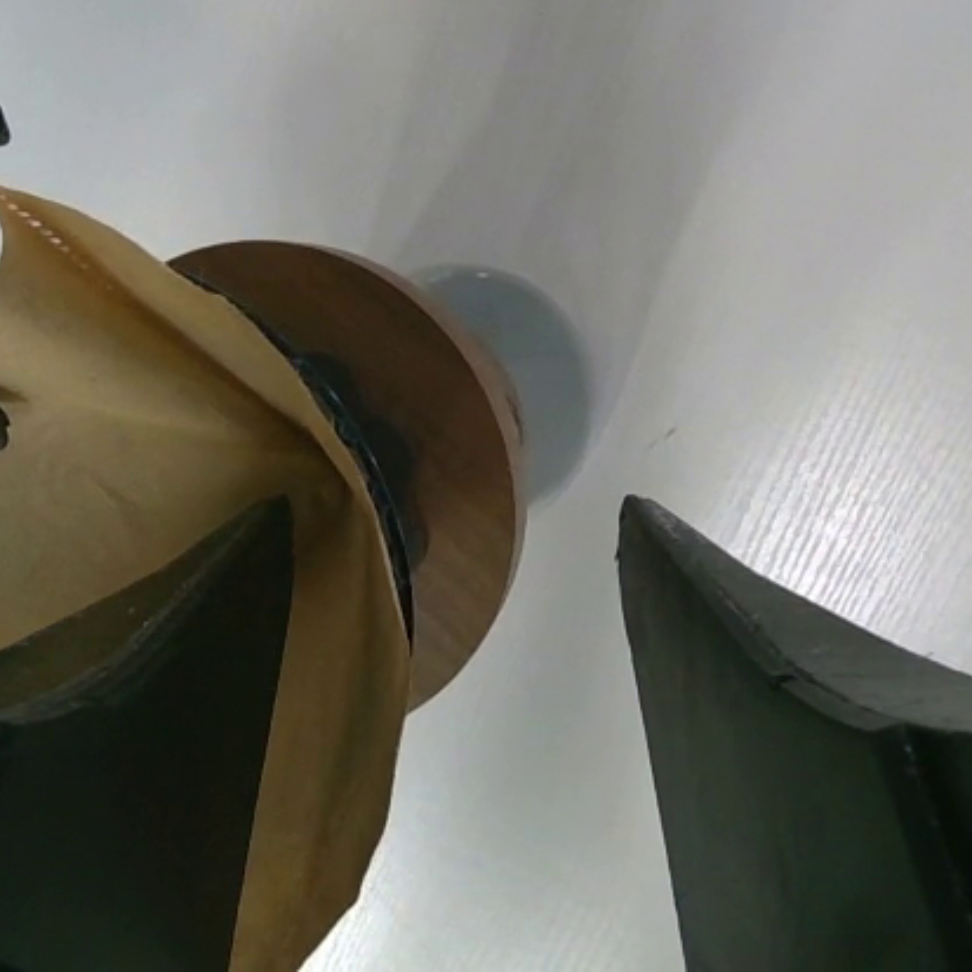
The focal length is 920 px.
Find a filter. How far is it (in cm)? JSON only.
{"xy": [5, 478], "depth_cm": 13.3}
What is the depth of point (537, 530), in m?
0.312
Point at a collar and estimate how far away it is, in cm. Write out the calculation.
Pixel: (438, 453)
Opposite edges: (300, 245), (497, 615)
Apparent span = sqrt((497 - 300)^2 + (615 - 245)^2) = 419 px
Real span ≈ 7.7 cm
Depth = focal length * real span / apparent span = 920 * 7.7 / 419 = 16.9 cm
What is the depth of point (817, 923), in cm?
7.2
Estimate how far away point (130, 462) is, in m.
0.130
